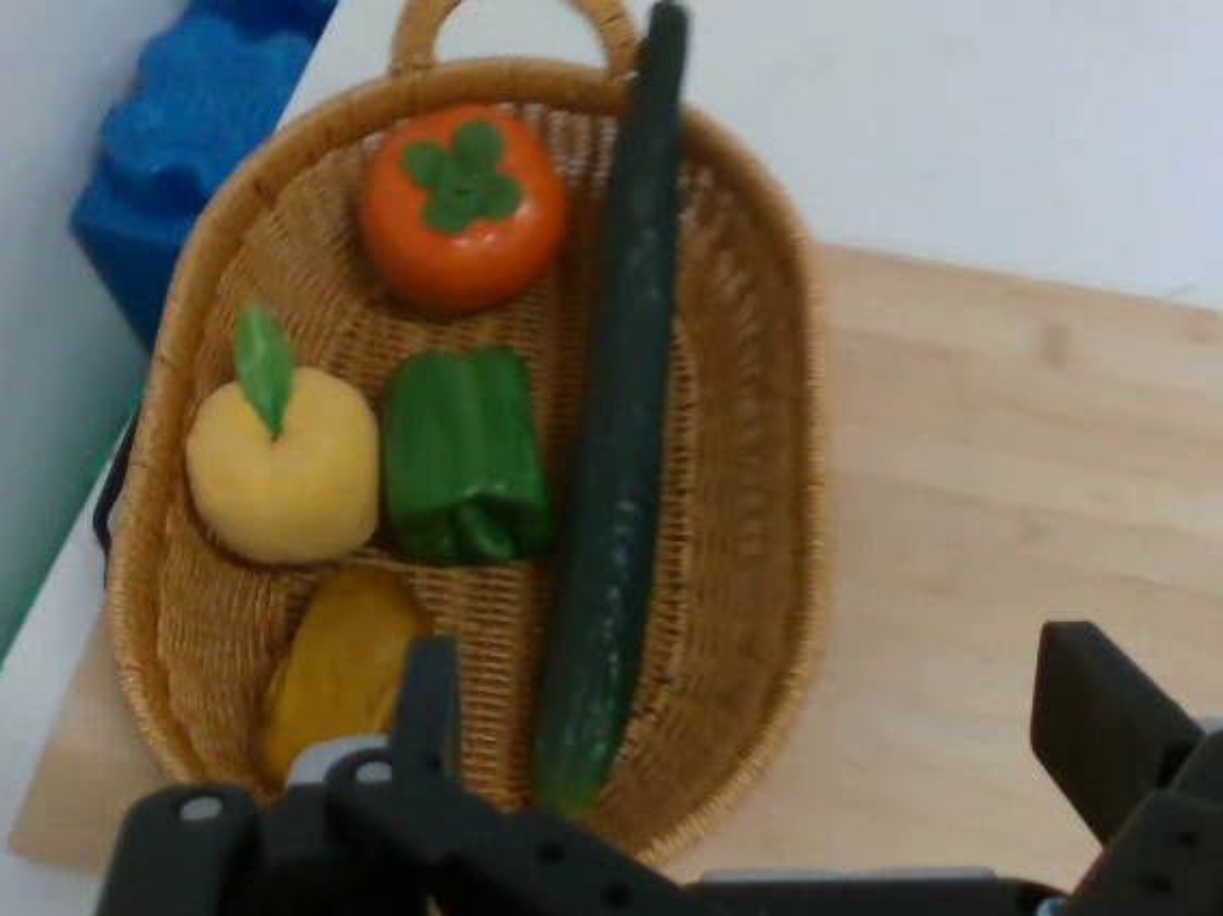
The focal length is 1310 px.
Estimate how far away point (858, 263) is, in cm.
61.1
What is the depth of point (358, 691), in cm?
47.7
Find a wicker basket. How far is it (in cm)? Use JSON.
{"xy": [767, 455], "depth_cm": 53.4}
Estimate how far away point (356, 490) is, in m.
0.502
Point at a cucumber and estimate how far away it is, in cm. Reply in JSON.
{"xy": [611, 434], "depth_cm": 51.7}
